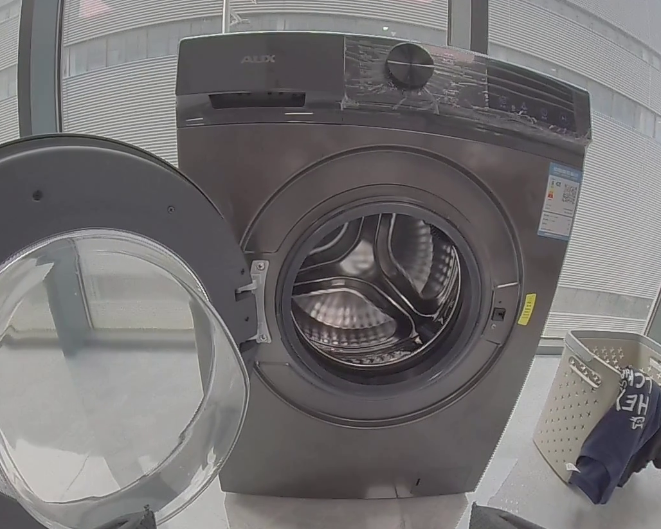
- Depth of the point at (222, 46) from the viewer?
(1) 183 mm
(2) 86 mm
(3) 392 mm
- (3) 392 mm
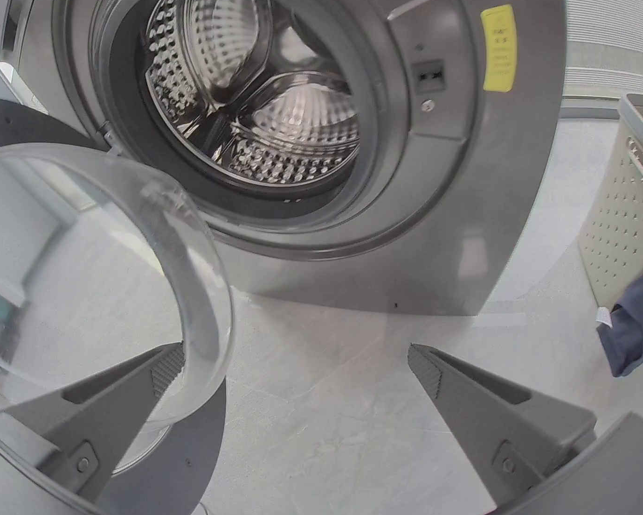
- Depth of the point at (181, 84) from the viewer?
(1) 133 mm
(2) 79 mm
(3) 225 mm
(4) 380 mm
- (4) 380 mm
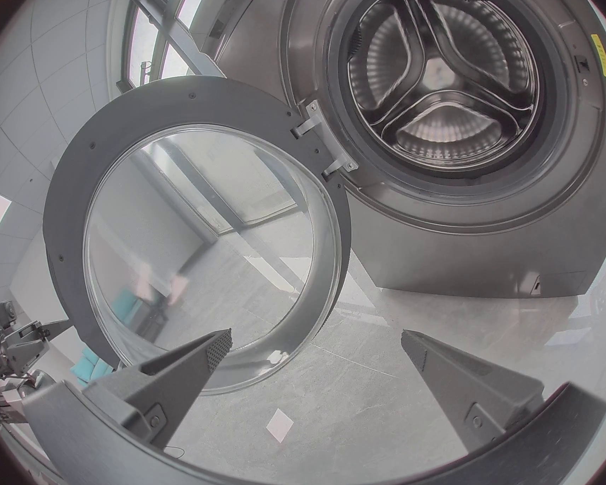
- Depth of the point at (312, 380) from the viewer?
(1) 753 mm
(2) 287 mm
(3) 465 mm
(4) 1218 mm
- (3) 465 mm
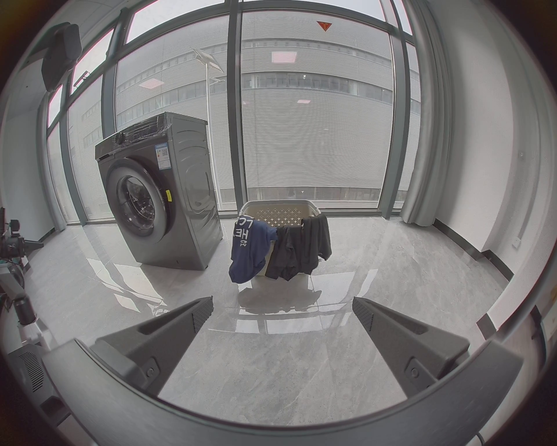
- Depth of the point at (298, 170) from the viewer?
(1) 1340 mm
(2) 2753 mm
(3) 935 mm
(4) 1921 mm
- (1) 1340 mm
